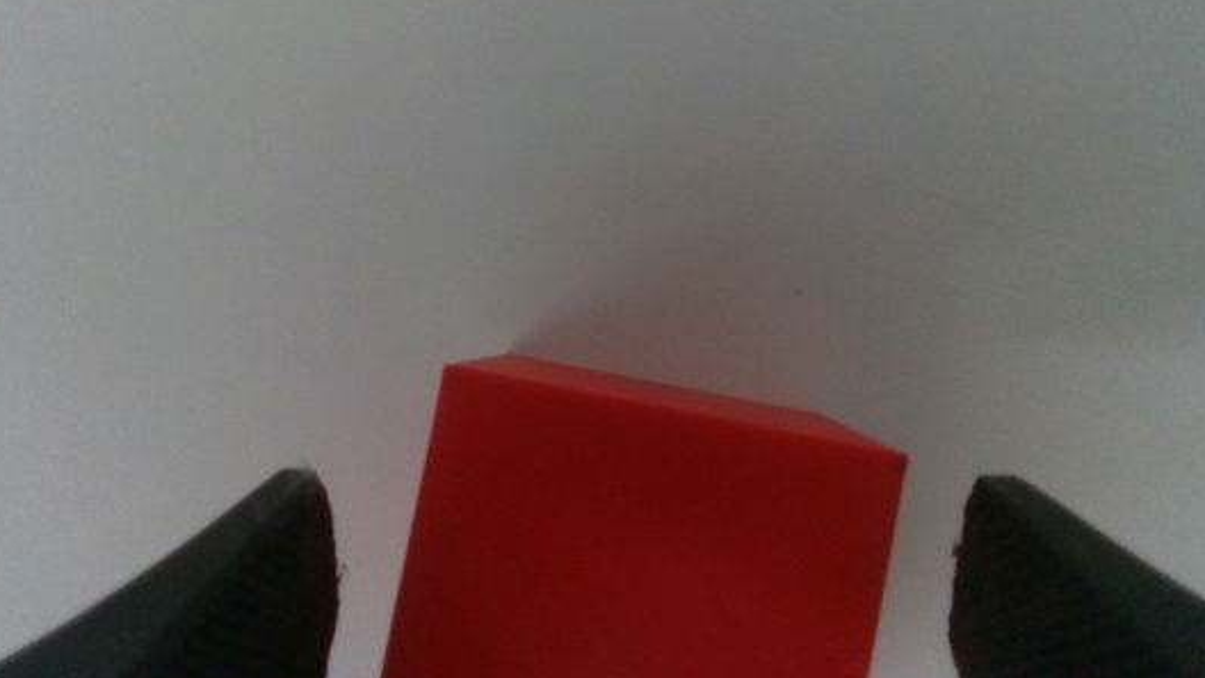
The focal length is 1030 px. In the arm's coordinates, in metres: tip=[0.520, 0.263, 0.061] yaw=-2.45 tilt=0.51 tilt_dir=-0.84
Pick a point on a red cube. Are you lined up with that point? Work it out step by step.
Red cube: pixel (647, 526)
Spot straight below the gripper: (637, 555)
Offset right in the image ≈ 0.000 m
Offset up in the image ≈ 0.004 m
Image right, in the arm's axes = (cos(yaw), sin(yaw)) = (cos(-2.45), sin(-2.45)) = (-0.770, -0.638)
Image up, in the arm's axes = (-sin(yaw), cos(yaw)) = (0.638, -0.770)
Move = offset right × image right + offset up × image up = 0.000 × (-0.770, -0.638) + 0.004 × (0.638, -0.770) = (0.003, -0.003) m
New position = tip + move = (0.520, 0.263) + (0.003, -0.003) = (0.523, 0.260) m
Distance to move = √(0.003² + (-0.003)²) = 0.004 m
Lined up (within 0.02 m)? 0.004 < 0.02, so yes
